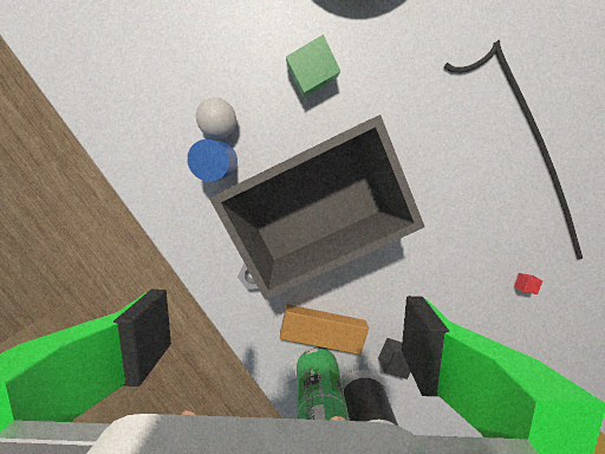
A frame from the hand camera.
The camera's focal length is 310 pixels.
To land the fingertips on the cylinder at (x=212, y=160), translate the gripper 8.5 centimetres left, 6.4 centimetres up and 18.3 centimetres forward.
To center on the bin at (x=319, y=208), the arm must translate right.
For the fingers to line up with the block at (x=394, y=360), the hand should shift 11.1 centimetres right.
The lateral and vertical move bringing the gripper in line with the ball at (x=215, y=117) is 8.1 centimetres left and 10.4 centimetres up.
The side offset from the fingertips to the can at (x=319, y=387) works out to 2.1 centimetres right.
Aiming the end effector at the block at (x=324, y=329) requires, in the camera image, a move down.
